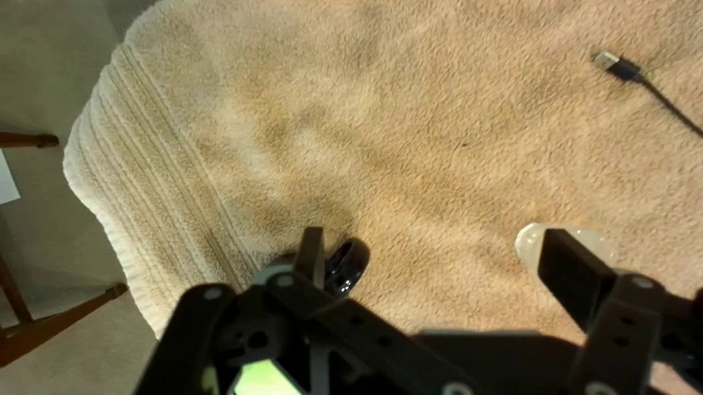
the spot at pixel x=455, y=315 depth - 13.3 in.
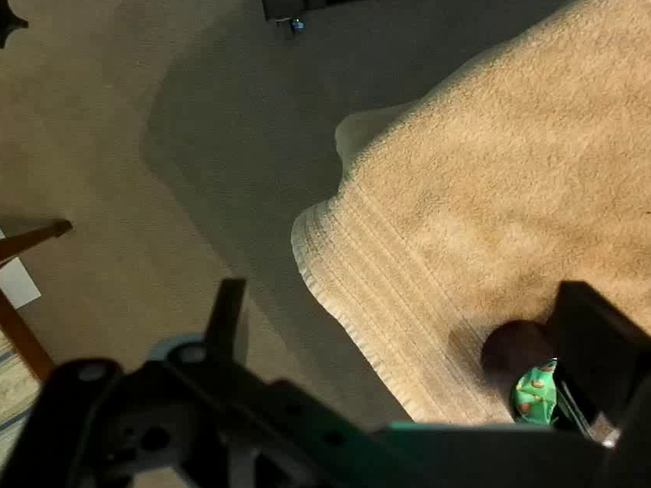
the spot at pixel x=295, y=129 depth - 51.3 in.
